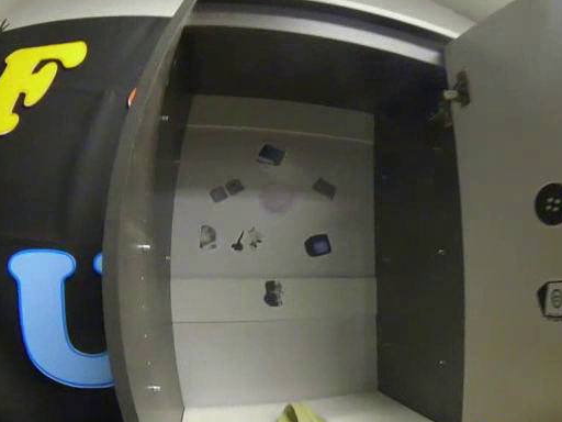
> Estimate the distance between the camera and the spot at pixel (431,102). (in inches)
Around 18.0 in.
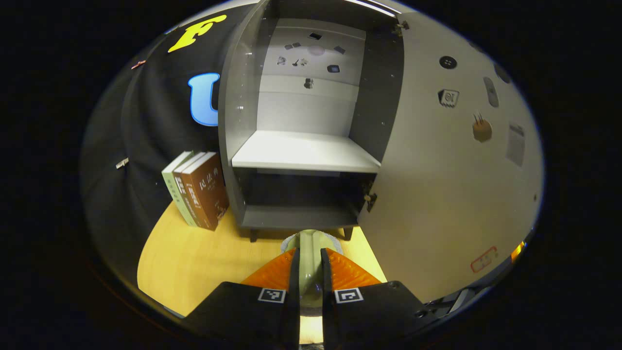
> Estimate the distance between the camera and the open cabinet seen at (301,150). (in inches)
Around 14.8 in.
